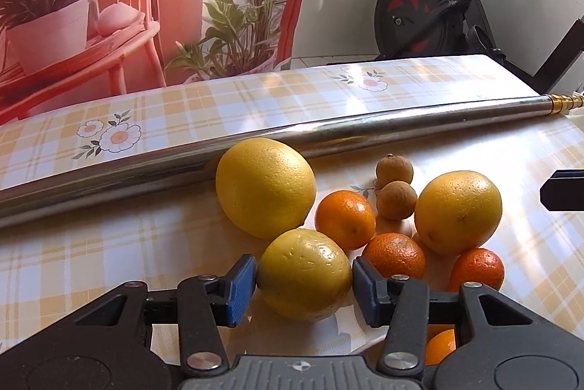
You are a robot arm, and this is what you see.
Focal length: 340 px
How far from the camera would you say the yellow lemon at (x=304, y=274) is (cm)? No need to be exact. Approximately 13 cm
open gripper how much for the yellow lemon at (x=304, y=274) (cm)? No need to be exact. Approximately 4 cm
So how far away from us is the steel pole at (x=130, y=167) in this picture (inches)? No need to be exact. Approximately 8 in
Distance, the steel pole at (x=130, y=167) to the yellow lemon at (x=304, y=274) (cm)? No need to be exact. Approximately 14 cm
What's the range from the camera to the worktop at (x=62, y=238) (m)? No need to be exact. Approximately 0.18 m
